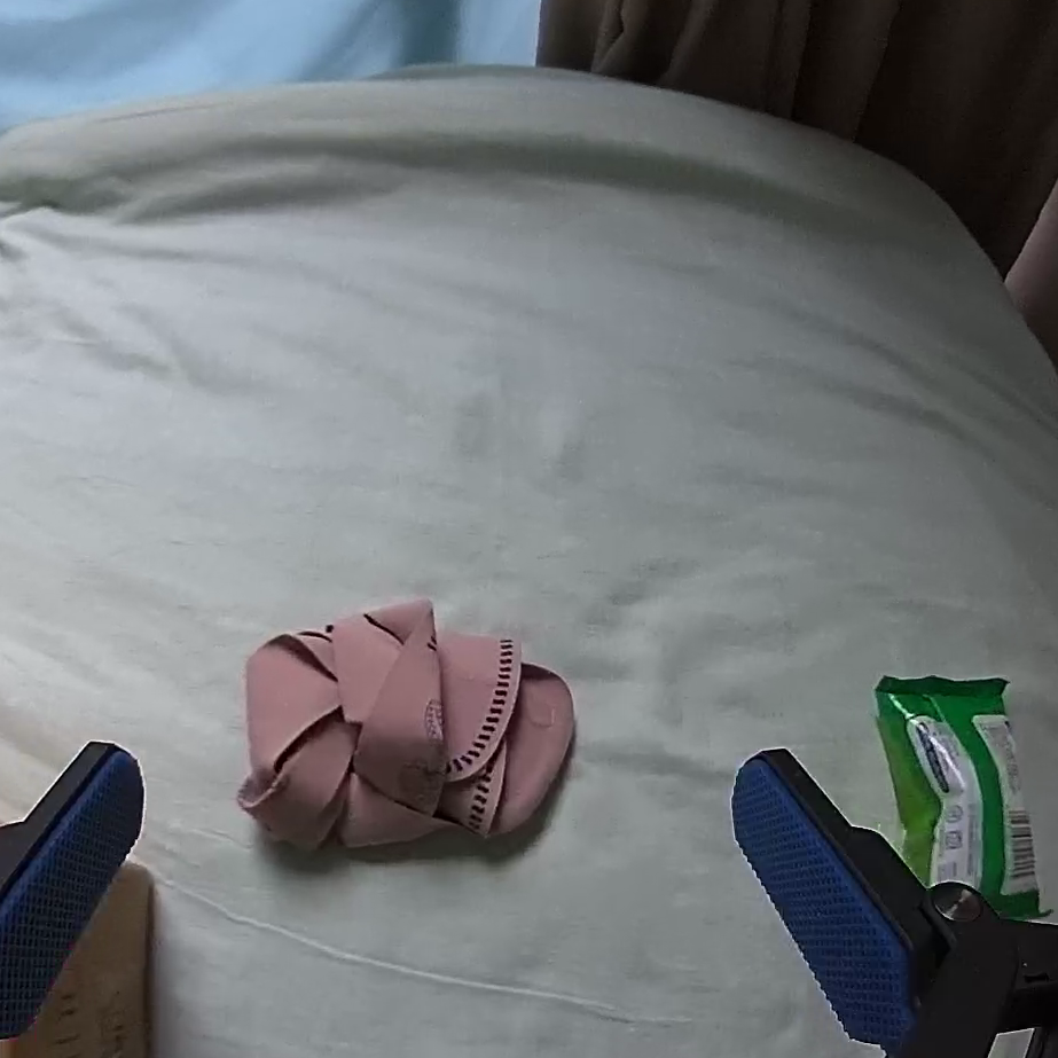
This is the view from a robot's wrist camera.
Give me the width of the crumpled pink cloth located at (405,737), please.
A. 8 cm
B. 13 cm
A
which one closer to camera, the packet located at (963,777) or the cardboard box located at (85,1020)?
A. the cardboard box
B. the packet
A
